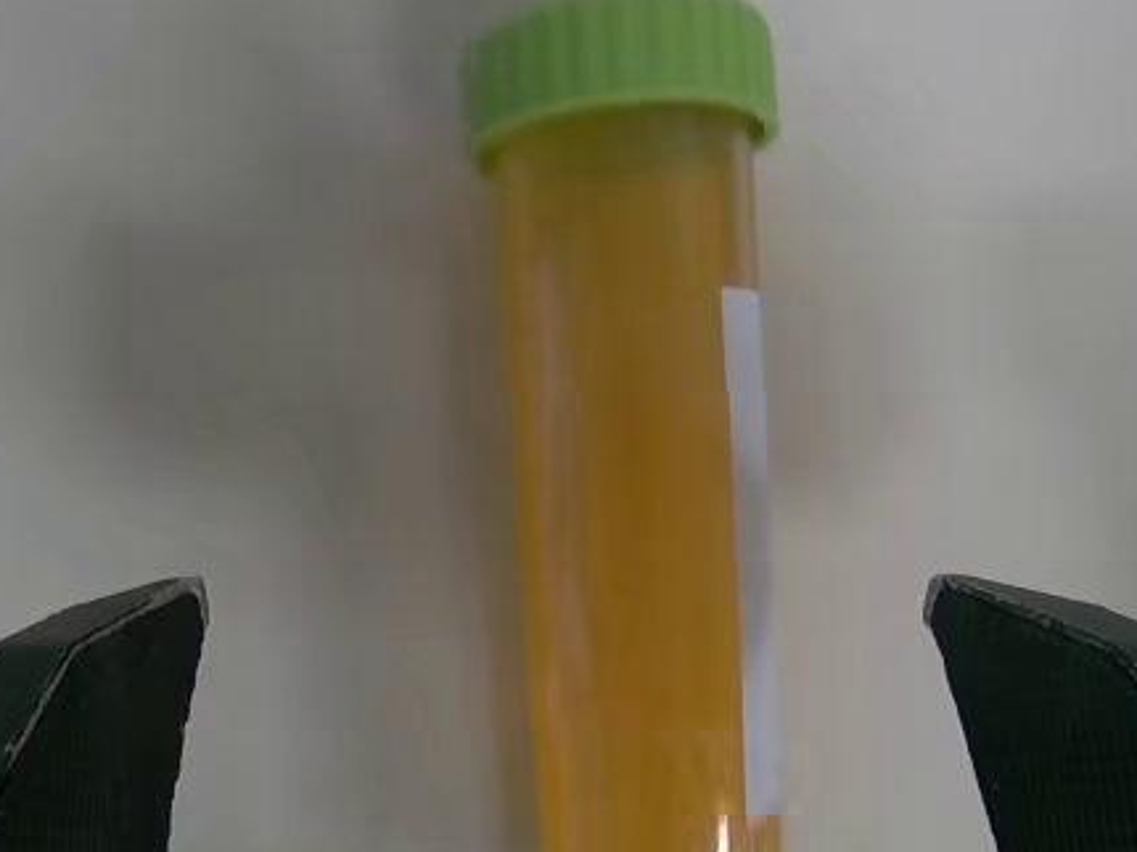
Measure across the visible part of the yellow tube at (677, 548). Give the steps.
Actual size ~ 2.9 cm
Edges: (519, 550), (768, 548)
Size in the image = sqrt((768 - 519)**2 + (550 - 548)**2) = 249 px
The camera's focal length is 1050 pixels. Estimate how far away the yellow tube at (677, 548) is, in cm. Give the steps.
Distance = focal length * actual size / size in the image = 1050 * 2.9 / 249 = 12.2 cm
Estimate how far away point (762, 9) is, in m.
0.13
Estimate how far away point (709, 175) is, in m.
0.11
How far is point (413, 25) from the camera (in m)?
0.13
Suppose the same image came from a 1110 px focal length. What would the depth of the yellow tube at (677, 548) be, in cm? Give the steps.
Distance = focal length * actual size / size in the image = 1110 * 2.9 / 249 = 12.9 cm
